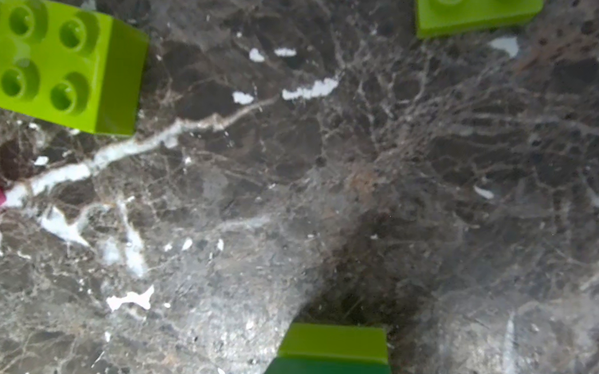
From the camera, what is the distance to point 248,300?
0.13 m

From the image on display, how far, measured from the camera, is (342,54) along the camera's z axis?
0.388 ft

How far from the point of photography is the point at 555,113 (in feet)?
0.35

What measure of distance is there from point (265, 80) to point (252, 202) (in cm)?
3.7

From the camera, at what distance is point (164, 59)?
0.13 meters

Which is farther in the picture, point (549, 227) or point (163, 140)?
point (163, 140)

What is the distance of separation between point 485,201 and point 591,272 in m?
0.04

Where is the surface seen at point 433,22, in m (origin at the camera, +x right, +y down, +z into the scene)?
(0.037, -0.042, 0.103)

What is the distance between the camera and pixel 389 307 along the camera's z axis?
122 mm

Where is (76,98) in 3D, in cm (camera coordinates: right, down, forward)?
(-6.2, -2.3, 11.1)

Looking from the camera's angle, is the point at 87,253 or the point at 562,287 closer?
the point at 562,287

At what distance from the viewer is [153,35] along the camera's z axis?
0.425 ft

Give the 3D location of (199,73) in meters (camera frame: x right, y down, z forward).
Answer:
(-0.032, -0.034, 0.127)

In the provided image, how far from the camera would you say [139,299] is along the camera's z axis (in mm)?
138

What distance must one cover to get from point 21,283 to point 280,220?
0.10 metres

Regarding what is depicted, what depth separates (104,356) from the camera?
0.14 m

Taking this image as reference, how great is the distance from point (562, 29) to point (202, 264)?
129 millimetres

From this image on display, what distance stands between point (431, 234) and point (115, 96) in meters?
0.10

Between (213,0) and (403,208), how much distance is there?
0.282 ft

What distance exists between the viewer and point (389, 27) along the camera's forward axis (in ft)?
0.38
